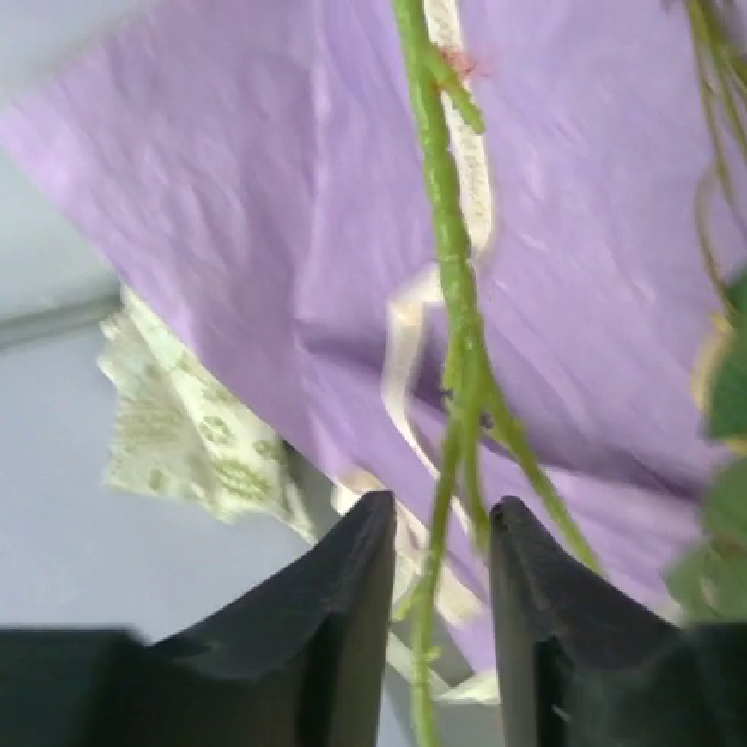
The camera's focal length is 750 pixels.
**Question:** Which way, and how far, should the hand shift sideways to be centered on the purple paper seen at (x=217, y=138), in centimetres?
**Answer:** left 14.4

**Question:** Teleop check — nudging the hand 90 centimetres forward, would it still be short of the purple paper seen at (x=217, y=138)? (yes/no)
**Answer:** No

